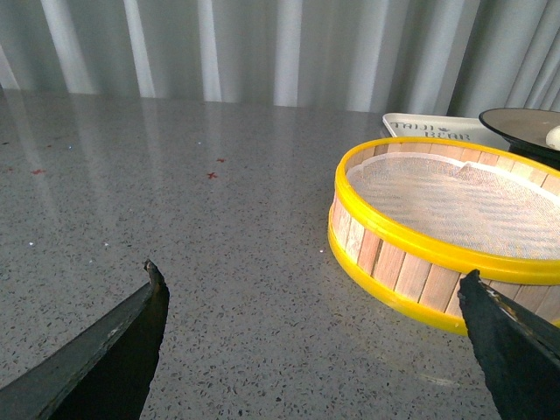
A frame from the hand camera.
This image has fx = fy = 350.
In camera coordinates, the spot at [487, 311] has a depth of 8.7 centimetres.
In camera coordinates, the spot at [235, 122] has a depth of 62.7 centimetres.
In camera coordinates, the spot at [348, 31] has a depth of 65.5 centimetres.
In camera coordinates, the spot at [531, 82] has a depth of 65.5 centimetres.
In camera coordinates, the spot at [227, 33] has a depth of 65.1 centimetres.
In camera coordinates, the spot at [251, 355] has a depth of 21.8 centimetres.
